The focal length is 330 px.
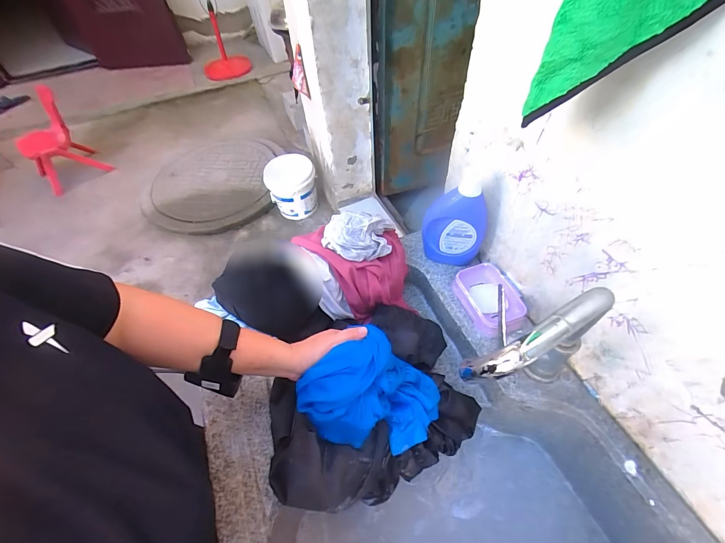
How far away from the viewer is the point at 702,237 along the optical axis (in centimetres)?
30.5

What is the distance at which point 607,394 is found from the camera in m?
0.47

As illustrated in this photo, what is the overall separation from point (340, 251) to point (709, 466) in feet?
1.76

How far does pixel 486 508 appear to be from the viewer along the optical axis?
557 millimetres

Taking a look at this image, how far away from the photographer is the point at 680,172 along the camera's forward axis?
303mm

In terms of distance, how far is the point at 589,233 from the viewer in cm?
41.2

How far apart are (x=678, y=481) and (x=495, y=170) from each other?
1.568ft

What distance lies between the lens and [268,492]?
1.481 ft

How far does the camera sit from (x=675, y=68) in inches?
10.99

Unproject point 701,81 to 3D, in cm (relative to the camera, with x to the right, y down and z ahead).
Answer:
(27.1, -15.3, 26.7)

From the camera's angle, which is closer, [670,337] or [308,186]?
[670,337]

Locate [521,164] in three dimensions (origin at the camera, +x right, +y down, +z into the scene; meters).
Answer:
(0.225, -0.152, 0.473)

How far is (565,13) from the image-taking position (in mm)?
269

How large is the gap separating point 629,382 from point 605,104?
13.48 inches

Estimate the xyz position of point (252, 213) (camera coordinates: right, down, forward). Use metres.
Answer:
(-0.662, -0.350, 2.010)

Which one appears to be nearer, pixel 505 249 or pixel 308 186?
pixel 505 249

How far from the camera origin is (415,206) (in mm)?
1824

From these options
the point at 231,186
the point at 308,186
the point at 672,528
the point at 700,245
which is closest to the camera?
the point at 700,245

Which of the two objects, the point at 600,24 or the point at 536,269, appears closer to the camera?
the point at 600,24

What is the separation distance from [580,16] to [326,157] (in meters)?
1.54

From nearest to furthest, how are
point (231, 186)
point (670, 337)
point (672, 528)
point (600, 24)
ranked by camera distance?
point (600, 24), point (670, 337), point (672, 528), point (231, 186)

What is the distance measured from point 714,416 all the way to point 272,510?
0.52 metres

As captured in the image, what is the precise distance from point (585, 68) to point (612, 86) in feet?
0.24
